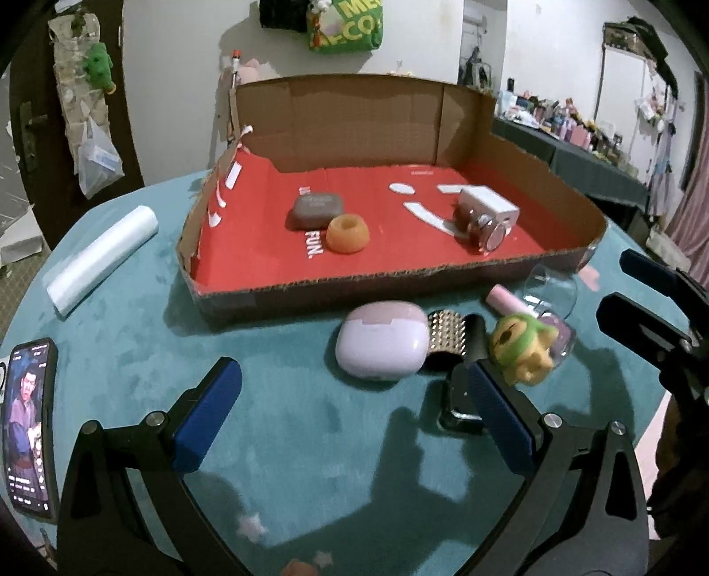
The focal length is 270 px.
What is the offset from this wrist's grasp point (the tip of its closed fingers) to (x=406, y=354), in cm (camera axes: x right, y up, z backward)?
(2.8, -0.1, -0.1)

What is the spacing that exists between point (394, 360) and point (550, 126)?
1.76m

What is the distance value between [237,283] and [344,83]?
288mm

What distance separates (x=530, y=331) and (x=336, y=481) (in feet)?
0.42

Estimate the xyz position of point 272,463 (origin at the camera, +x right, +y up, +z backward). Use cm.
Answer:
(-3.9, -8.9, -11.0)

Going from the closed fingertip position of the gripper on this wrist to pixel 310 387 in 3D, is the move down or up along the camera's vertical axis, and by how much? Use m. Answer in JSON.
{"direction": "down", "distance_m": 0.023}

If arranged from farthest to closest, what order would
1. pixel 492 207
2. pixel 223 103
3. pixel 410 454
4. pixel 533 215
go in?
1. pixel 223 103
2. pixel 533 215
3. pixel 492 207
4. pixel 410 454

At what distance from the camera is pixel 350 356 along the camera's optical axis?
5.51 inches

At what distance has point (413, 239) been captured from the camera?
242 millimetres

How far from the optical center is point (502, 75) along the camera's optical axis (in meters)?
1.05

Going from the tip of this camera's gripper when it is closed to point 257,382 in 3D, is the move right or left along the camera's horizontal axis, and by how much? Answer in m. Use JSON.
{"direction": "left", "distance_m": 0.054}

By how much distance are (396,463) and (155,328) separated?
184 mm

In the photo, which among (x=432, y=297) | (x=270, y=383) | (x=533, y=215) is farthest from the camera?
(x=533, y=215)

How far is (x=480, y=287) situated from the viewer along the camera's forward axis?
201mm

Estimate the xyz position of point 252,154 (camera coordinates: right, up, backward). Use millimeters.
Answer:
(-132, 172, -320)

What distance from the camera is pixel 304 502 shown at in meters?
0.10

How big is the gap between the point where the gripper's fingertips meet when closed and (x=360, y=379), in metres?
0.03

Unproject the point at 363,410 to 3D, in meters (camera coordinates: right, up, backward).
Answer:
(0.006, -0.068, -0.135)

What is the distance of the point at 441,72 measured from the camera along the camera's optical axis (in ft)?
3.45

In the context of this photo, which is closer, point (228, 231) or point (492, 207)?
point (228, 231)

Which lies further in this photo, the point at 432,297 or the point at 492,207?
the point at 492,207

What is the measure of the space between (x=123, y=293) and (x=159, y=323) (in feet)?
0.23

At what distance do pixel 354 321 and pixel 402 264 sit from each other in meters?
0.08

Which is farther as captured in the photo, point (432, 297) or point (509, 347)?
point (432, 297)

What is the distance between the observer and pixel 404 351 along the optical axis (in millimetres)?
132

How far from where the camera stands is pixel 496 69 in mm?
1028

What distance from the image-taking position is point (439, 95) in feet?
1.02
